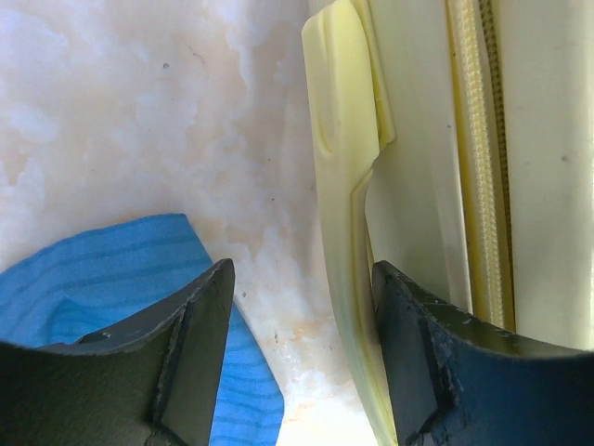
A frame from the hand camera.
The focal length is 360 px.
**Question:** Seen from the reverse side of a transparent slide of this photo, which side of the zip seen at (x=478, y=139) is the pale yellow handle seen at (x=345, y=186) on: left or right?
**Answer:** right

**Question:** If this photo were rotated a full 360 degrees, would the pale yellow handle seen at (x=345, y=186) end up to the left or right of the zip seen at (x=478, y=139)?
**Answer:** left

